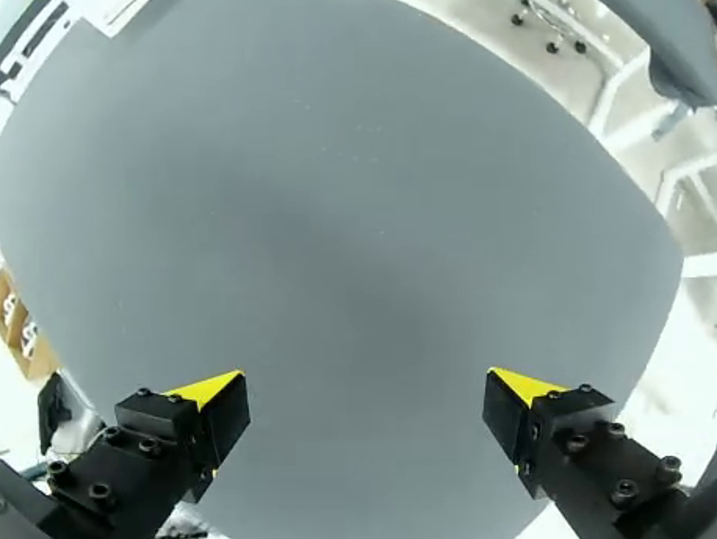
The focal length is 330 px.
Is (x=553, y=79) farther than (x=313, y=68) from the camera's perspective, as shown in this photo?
Yes

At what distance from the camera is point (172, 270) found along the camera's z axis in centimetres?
31.9

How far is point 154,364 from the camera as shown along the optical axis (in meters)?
0.31

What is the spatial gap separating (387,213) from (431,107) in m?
0.13

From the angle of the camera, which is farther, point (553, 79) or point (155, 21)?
point (553, 79)

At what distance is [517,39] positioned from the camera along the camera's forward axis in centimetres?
114.0

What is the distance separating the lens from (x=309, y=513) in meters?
0.30

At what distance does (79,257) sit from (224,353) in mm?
251

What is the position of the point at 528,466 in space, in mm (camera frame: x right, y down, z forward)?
(56, 67, 87)

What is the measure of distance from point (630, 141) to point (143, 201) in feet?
4.19

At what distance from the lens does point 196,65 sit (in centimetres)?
33.5

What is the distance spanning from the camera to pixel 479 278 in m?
0.32

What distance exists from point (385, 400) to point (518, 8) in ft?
6.11

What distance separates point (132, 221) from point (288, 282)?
21.1 centimetres

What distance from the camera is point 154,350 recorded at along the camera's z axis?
314 mm

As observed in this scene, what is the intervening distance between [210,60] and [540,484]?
0.49 metres

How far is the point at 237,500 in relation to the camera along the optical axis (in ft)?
0.99

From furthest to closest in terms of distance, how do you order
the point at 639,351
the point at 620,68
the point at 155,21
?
the point at 620,68 > the point at 155,21 > the point at 639,351

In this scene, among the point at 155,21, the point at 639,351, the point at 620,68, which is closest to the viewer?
the point at 639,351

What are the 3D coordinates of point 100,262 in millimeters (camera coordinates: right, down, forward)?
(-320, -4, 321)

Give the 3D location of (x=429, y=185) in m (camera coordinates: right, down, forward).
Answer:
(0.072, -0.084, 0.322)

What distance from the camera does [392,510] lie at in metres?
0.30

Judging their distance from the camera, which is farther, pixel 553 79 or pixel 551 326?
pixel 553 79
